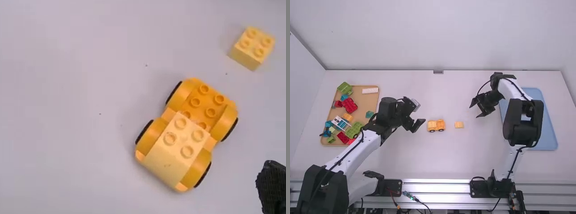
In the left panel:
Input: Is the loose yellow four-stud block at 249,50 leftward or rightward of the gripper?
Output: Right.
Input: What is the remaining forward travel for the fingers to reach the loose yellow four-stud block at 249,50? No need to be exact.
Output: Approximately 0.19 meters.
